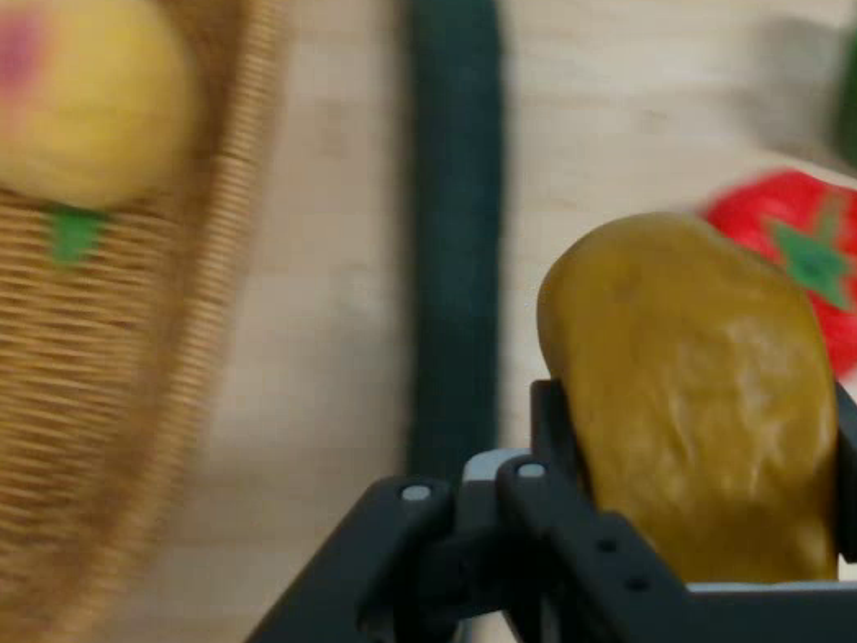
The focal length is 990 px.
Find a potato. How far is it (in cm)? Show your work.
Location: (697, 392)
Edge pixels: (567, 396), (834, 396)
Size in pixels = 834 − 567 = 267 px
Actual size ≈ 4.4 cm
Depth = focal length × actual size / size in pixels = 990 × 4.4 / 267 = 16.3 cm
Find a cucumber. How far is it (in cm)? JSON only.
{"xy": [451, 218], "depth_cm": 34.6}
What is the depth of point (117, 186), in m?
0.324
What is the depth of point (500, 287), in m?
0.341
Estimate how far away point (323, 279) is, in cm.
36.9
